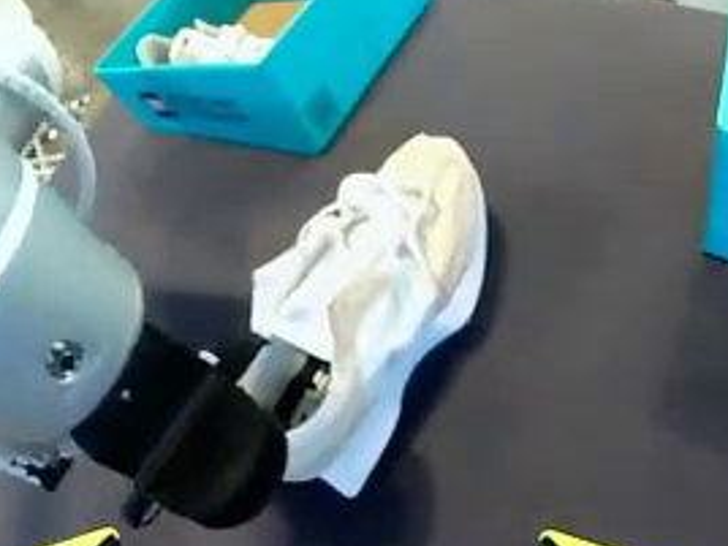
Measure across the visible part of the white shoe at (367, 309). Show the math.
Actual size ~ 13.1 cm
Endpoints: (281, 254), (430, 349)
Size in the image = sqrt((430 - 281)**2 + (349 - 254)**2) = 177 px
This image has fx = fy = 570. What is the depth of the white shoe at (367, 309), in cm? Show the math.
Depth = focal length * actual size / size in the image = 570 * 13.1 / 177 = 42.2 cm
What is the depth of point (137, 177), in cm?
77.9
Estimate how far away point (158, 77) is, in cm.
62.6
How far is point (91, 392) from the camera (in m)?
0.208
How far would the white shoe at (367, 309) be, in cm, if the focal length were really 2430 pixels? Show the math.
Depth = focal length * actual size / size in the image = 2430 * 13.1 / 177 = 179.8 cm
